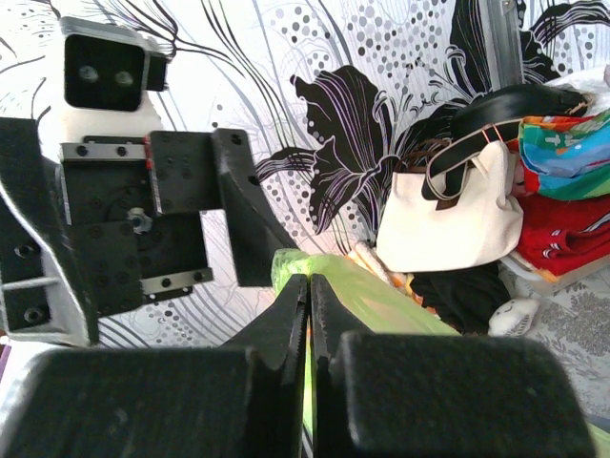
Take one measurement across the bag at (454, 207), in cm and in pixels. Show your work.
Physical span ≈ 25.9 cm
Edges: (383, 217), (516, 200)
Apparent span = √((516 − 383)² + (217 − 200)²) = 134 px
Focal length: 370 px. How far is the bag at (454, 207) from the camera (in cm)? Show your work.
Distance = focal length × physical span ÷ apparent span = 370 × 25.9 ÷ 134 = 71.5 cm
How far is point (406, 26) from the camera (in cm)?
66.4
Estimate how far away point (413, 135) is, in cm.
78.7
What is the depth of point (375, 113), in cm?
72.8
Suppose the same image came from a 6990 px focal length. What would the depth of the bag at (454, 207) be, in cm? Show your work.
Distance = focal length × physical span ÷ apparent span = 6990 × 25.9 ÷ 134 = 1351.1 cm
